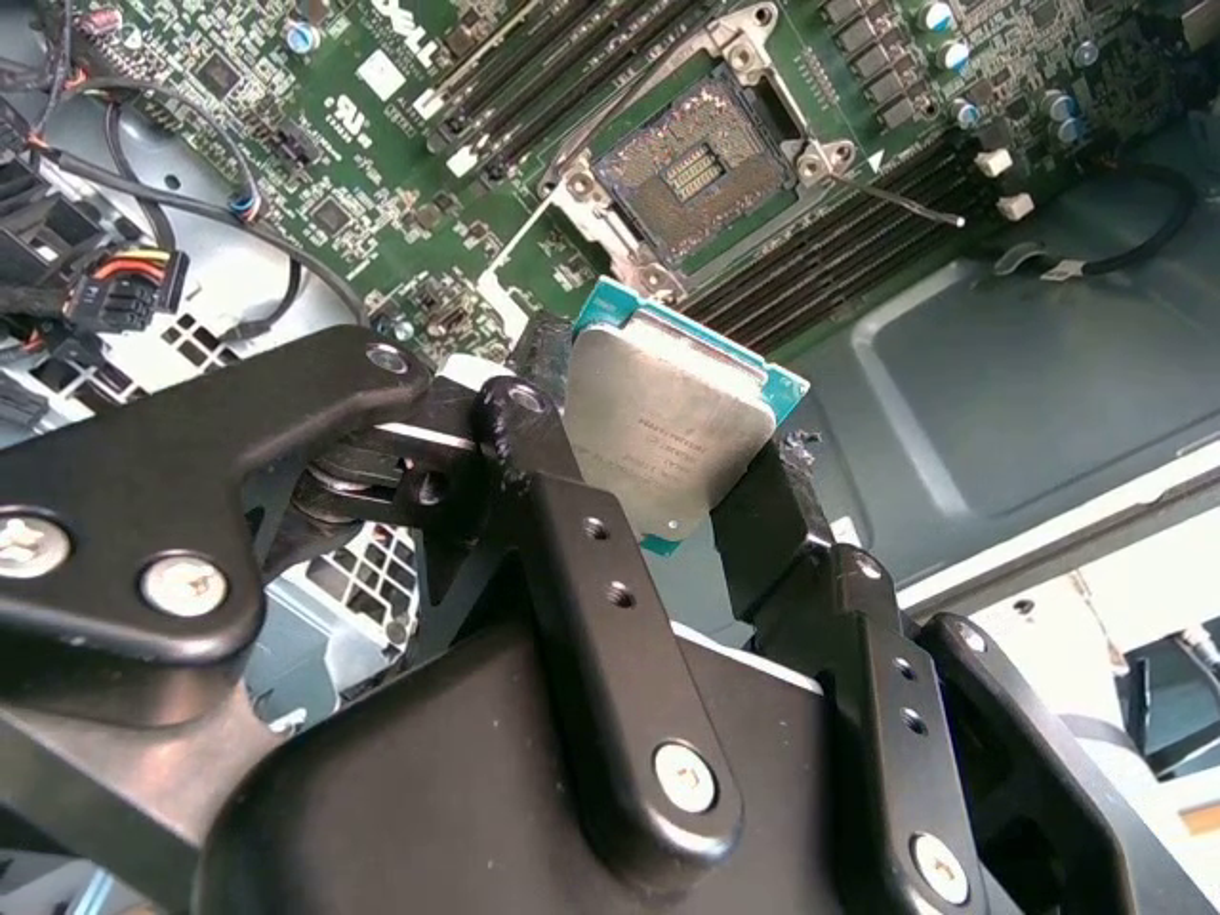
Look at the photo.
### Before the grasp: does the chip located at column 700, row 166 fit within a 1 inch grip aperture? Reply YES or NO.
NO

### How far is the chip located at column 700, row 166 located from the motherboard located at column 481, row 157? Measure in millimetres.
80 millimetres

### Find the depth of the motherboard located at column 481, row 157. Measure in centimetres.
27.4 centimetres

